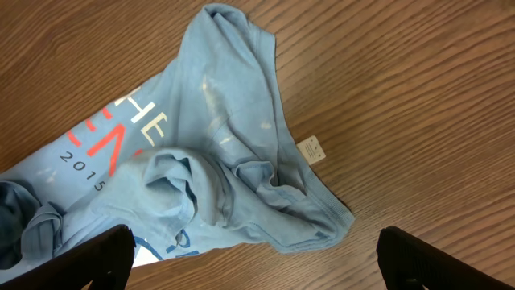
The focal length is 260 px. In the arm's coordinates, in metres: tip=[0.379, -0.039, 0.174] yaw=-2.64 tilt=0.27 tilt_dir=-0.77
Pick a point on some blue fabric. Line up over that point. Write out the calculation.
Blue fabric: at (219, 188)
Where the gripper would land: (270, 149)
Error right in the picture ≈ -0.045 m
Error up in the picture ≈ -0.030 m
Picture right, in the arm's axes = (cos(yaw), sin(yaw)) = (cos(-2.64), sin(-2.64)) = (-0.877, -0.481)
Picture up, in the arm's axes = (-sin(yaw), cos(yaw)) = (0.481, -0.877)
Move = error right × picture right + error up × picture up = -0.045 × (-0.877, -0.481) + (-0.030) × (0.481, -0.877) = (0.025, 0.048) m
Target = tip + move = (0.379, -0.039) + (0.025, 0.048) = (0.404, 0.009) m
Distance to move = √(0.025² + 0.048²) = 0.054 m
Lined up before moving (within 0.02 m)? 0.054 ≥ 0.02, so no
